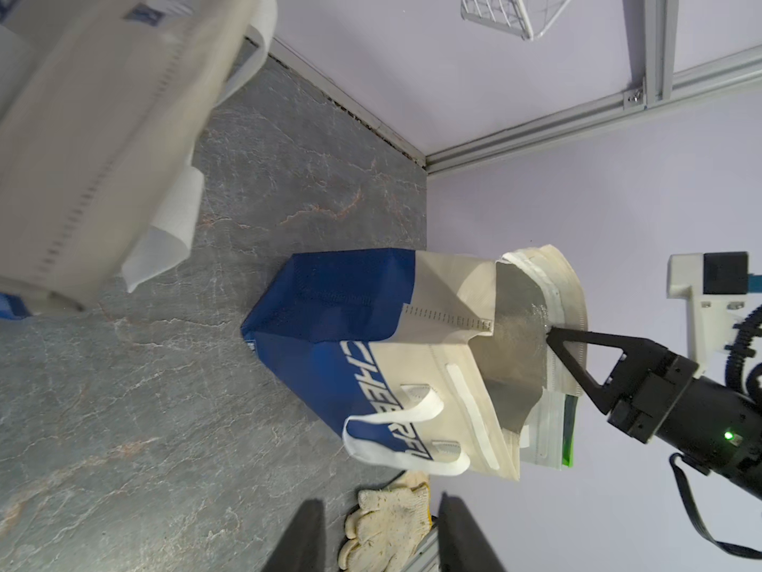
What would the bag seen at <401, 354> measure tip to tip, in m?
0.319 m
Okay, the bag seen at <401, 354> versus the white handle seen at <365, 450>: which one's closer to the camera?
the bag
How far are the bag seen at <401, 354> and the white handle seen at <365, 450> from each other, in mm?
103 mm
